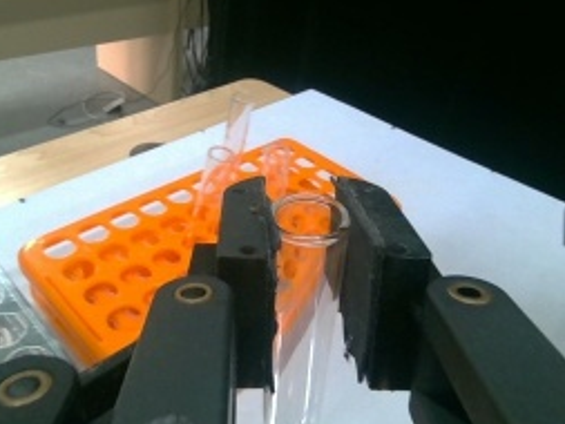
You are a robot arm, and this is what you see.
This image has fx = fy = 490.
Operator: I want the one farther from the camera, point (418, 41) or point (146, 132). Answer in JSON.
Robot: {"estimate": "point (418, 41)"}
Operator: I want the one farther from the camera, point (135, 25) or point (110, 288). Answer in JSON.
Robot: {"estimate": "point (135, 25)"}
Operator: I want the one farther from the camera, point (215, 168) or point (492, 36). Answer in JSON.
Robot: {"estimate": "point (492, 36)"}
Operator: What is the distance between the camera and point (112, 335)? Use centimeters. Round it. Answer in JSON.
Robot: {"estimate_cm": 23}
